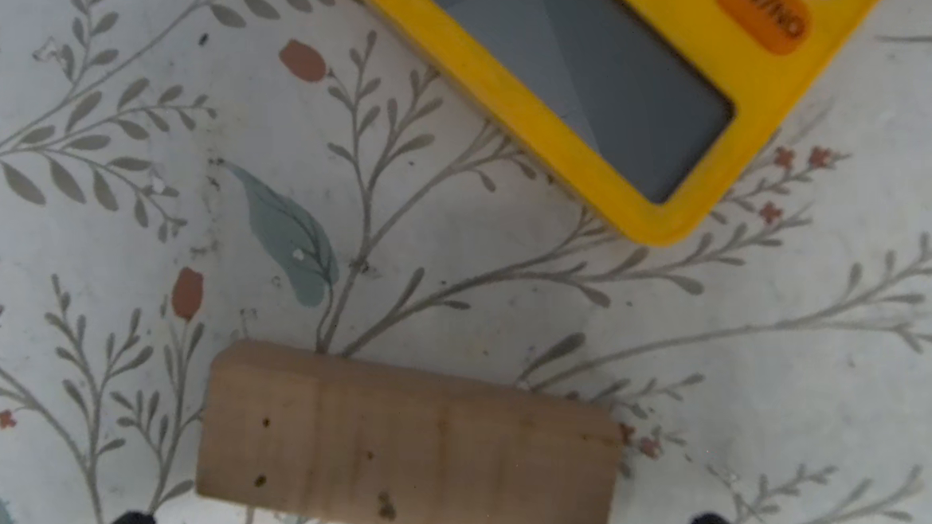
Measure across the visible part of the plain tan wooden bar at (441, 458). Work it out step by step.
True size: about 7.5 cm
Edge pixels: (204, 414), (613, 490)
Size in the image = sqrt((613 - 204)^2 + (490 - 414)^2) = 416 px
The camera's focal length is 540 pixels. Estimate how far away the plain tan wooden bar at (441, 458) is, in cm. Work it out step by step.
Depth = focal length * true size / size in the image = 540 * 7.5 / 416 = 9.7 cm
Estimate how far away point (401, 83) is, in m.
0.11
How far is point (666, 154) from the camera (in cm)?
9.0
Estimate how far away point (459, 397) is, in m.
0.10
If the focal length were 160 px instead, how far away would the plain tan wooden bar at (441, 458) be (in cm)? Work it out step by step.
Depth = focal length * true size / size in the image = 160 * 7.5 / 416 = 2.9 cm
